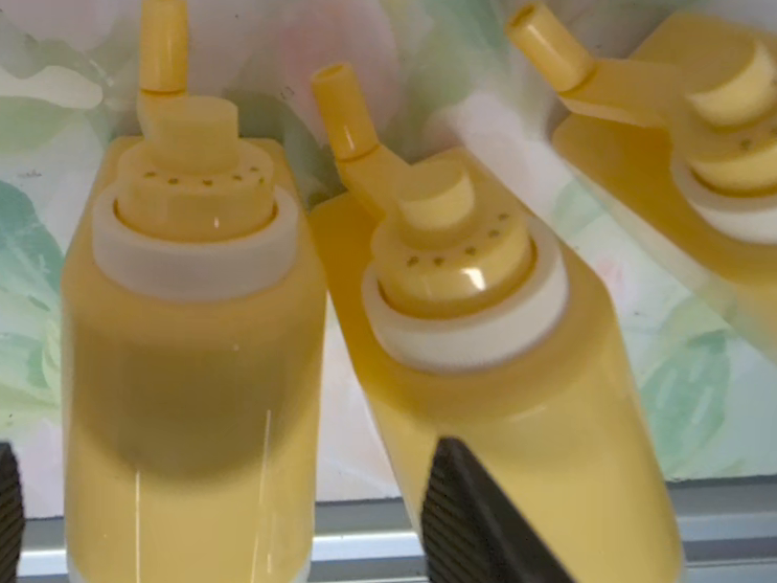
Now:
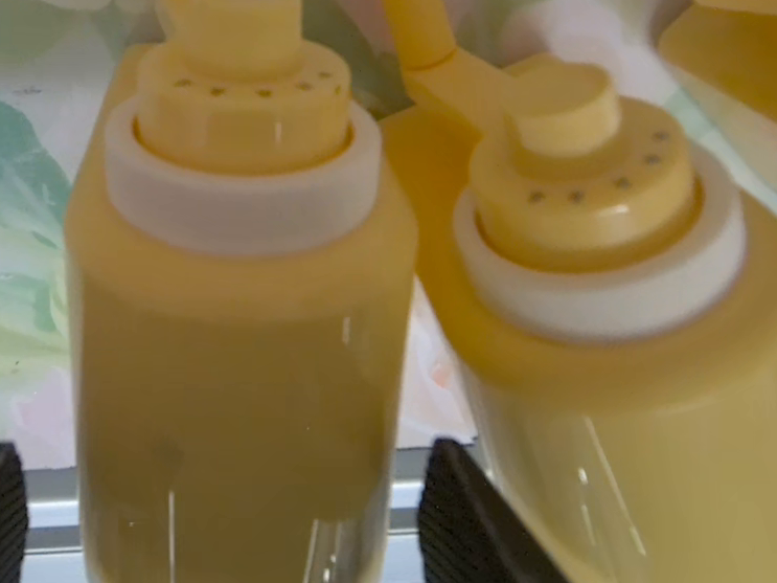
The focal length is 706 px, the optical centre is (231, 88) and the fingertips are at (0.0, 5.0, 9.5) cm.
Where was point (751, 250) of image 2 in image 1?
[571, 300]
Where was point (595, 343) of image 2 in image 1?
[456, 372]
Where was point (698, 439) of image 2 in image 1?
[532, 442]
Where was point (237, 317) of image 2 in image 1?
[187, 345]
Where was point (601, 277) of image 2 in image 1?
[458, 321]
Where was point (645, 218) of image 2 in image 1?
[490, 276]
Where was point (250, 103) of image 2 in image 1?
[197, 189]
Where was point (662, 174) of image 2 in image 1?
[499, 244]
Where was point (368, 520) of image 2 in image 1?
[297, 517]
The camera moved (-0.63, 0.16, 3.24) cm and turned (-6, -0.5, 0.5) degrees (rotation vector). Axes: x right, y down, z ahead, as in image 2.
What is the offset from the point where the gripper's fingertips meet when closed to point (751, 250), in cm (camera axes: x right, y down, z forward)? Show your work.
Match in image 1: (571, 300)
Lens distortion: small
With the camera's turn undone = (571, 300) rotated by (6, 0.5, -0.5) degrees = (571, 219)
Parallax in x = 571 − 751 = -180 px
Pixels from centre = 571 − 231 = 340 px
Depth = (focal length × move right − pixels from centre × move ahead) / parallax = (706 × (-0.63) − 340 × 3.24) / (-180) = (-444.78 − 1101.6) / (-180) = -1546.38 / (-180) = 8.6 cm
Right of the camera ≈ 6.3 cm
Down from the camera ≈ 1.8 cm
Offset = (right, down, depth) − fingertips = (6.3, 1.8, 8.6) − (0.0, 5.0, 9.5) = (6.3, -3.2, -0.9) cm
Between the fingers? no
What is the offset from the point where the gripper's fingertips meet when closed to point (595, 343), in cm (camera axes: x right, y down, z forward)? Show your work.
Match in image 1: (456, 372)
Lens distortion: small
With the camera's turn undone = (456, 372) rotated by (6, 0.5, -0.5) degrees = (457, 288)
Parallax in x = 457 − 595 = -138 px
Pixels from centre = 457 − 231 = 226 px
Depth = (focal length × move right − pixels from centre × move ahead) / parallax = (706 × (-0.63) − 226 × 3.24) / (-138) = (-444.78 − 732.24) / (-138) = -1177.02 / (-138) = 8.5 cm
Right of the camera ≈ 4.4 cm
Down from the camera ≈ 2.9 cm
Offset = (right, down, depth) − fingertips = (4.4, 2.9, 8.5) − (0.0, 5.0, 9.5) = (4.4, -2.1, -1.0) cm
Between the fingers? no
